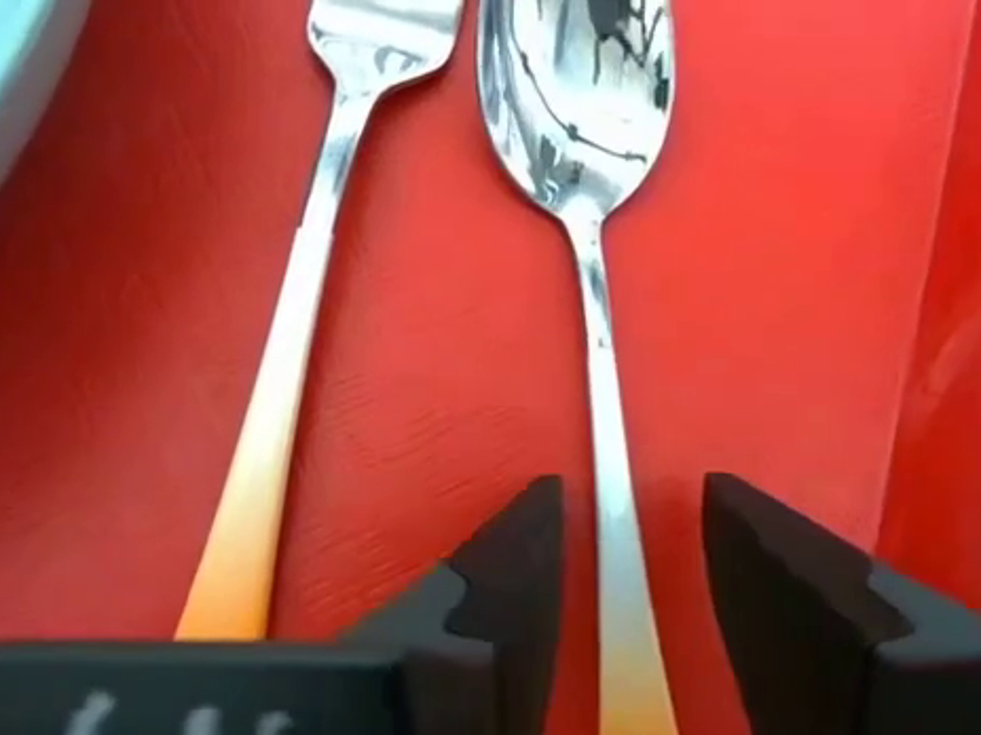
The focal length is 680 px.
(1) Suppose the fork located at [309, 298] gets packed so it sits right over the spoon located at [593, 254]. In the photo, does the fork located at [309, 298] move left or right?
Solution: right
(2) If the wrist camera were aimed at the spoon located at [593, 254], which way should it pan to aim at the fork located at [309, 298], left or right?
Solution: left
